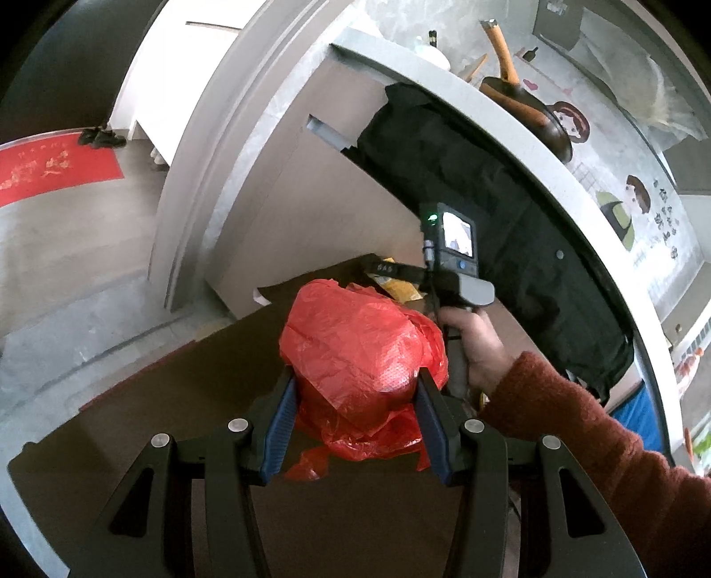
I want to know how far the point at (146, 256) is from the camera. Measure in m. 0.695 metres from the camera.
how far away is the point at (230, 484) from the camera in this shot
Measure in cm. About 4.9 centimetres from the camera.
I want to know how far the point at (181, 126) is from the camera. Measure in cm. The depth is 78.5 centimetres.
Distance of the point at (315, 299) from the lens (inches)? Maybe 4.9 inches.
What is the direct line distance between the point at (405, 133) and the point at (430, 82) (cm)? Just about 10.4 centimetres.
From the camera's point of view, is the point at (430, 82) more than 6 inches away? Yep.
